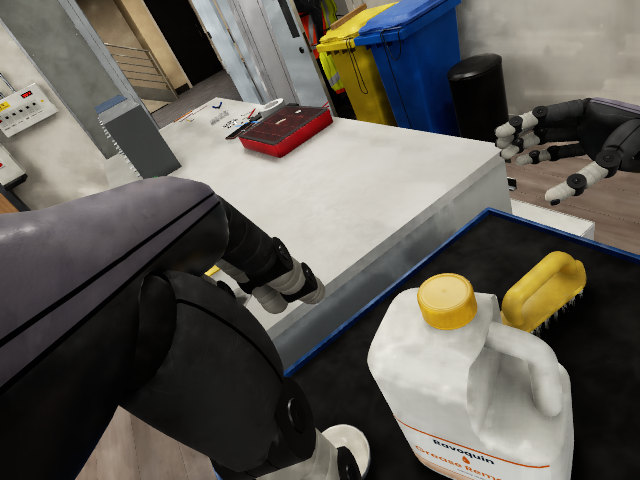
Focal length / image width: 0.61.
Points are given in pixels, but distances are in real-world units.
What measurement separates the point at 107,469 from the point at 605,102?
2.223 metres

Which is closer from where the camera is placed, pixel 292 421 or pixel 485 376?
pixel 292 421

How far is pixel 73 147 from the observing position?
154.30 inches

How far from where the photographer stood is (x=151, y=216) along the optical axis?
0.085m

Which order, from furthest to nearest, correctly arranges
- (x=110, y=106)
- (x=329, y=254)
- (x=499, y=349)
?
(x=110, y=106) → (x=329, y=254) → (x=499, y=349)

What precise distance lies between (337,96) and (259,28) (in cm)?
235.3

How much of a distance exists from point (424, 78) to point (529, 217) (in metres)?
1.557

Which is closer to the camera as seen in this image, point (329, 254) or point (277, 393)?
point (277, 393)

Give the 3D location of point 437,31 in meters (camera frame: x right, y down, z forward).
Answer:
(0.706, -1.252, 2.393)

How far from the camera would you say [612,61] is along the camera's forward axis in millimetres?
2015

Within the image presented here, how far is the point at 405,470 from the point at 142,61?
40.000 feet

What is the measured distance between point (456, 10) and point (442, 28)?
0.993 ft

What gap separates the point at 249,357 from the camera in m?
0.082

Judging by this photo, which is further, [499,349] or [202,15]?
[202,15]

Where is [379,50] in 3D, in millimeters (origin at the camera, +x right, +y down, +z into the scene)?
(380, -1211, 2546)

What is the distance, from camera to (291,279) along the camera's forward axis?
16.9 centimetres

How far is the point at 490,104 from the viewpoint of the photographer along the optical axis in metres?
2.283

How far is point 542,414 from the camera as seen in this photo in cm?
37.0

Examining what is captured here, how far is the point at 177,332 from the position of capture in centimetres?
7.3

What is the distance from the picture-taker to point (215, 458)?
0.089 meters

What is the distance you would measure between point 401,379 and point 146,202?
0.326 m

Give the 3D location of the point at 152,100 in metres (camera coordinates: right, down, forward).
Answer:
(-3.987, -3.321, 9.486)

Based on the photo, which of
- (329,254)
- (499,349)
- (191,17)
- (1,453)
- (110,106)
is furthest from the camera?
(191,17)
